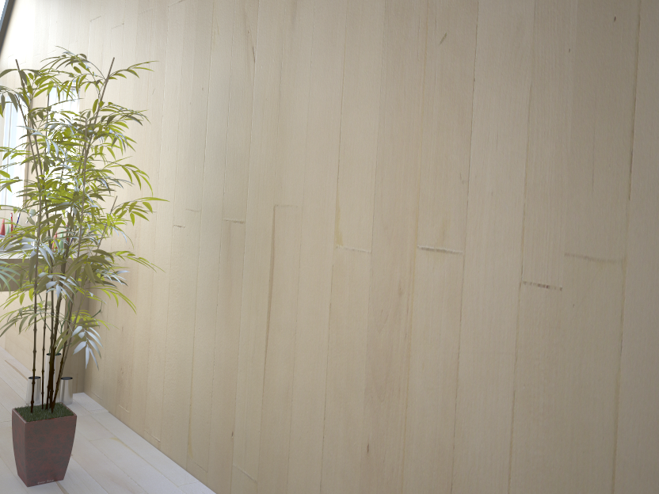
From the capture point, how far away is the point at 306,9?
2.42 meters

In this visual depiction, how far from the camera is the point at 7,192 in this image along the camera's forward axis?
541 centimetres

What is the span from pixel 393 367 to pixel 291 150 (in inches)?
34.2

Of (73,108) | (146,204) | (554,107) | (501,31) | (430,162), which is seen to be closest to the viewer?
(554,107)

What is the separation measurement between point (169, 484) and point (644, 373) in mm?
2070

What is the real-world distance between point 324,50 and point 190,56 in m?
0.99

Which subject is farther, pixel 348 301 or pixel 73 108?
pixel 73 108

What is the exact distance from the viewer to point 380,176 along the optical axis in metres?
2.13

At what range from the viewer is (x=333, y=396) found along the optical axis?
2.31 meters

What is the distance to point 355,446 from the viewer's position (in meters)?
2.23

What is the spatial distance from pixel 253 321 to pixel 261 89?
888 mm

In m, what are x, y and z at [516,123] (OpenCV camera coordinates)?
(0.47, -0.31, 1.74)

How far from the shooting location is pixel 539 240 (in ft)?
5.56

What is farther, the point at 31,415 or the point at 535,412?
the point at 31,415

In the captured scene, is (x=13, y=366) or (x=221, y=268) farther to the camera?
(x=13, y=366)

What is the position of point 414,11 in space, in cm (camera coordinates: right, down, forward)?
(25, -69, 201)

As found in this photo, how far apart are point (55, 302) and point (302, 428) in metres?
2.27

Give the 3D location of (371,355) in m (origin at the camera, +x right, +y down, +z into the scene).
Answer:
(0.13, 0.33, 2.17)

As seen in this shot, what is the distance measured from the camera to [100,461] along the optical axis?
313 cm

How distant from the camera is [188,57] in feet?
10.2

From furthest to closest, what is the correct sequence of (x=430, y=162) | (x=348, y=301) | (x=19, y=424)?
(x=19, y=424) → (x=348, y=301) → (x=430, y=162)

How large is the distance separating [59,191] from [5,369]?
7.73 ft

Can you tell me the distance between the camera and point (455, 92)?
1892 millimetres
